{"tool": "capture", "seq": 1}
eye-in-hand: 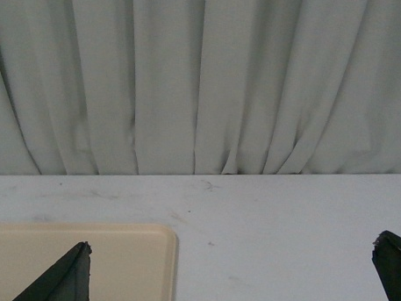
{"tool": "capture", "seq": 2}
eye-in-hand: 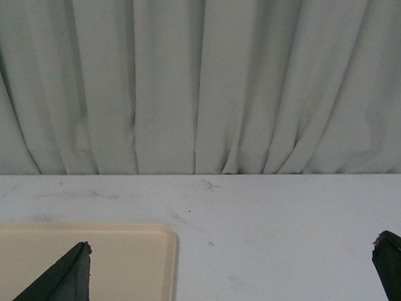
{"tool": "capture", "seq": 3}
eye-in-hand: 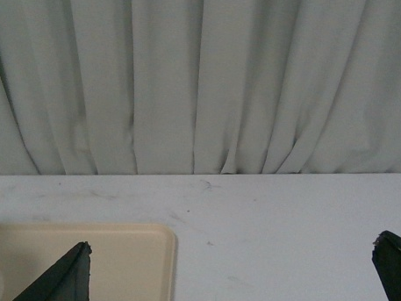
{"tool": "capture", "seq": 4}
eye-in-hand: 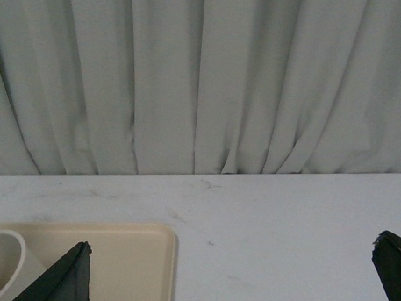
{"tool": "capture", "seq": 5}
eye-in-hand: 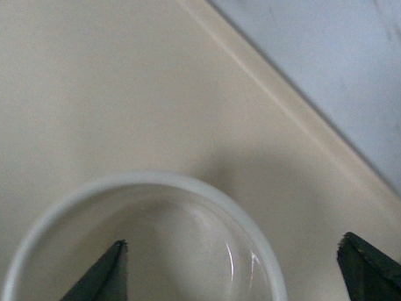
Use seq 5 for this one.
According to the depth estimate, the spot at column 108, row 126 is 220 millimeters from the camera.
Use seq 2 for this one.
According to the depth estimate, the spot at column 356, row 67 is 503 millimeters from the camera.
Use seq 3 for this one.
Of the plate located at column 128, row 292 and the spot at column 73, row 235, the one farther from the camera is the spot at column 73, row 235.
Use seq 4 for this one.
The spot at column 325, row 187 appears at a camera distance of 582 millimeters.
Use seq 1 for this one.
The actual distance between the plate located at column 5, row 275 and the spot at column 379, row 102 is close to 571 millimeters.
